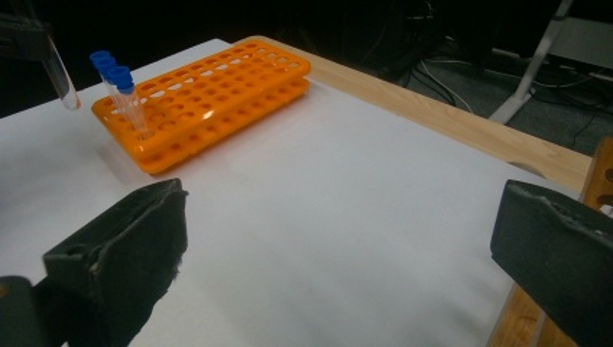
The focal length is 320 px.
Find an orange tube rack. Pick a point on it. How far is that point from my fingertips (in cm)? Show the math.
Where the fingertips would meet: pixel (330, 191), depth ≈ 11.2 cm
Orange tube rack: pixel (203, 100), depth ≈ 35.4 cm
Ahead = object depth - fingertip depth = 35.4 - 11.2 = 24.2 cm
Right of the fingertips ≈ -12.5 cm
Down from the fingertips ≈ -8.8 cm
Distance = sqrt(ahead^2 + right^2 + down^2) = sqrt(24.2^2 + (-12.5)^2 + (-8.8)^2) = 28.6 cm
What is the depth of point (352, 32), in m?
1.466
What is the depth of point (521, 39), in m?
1.740
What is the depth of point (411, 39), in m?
1.672
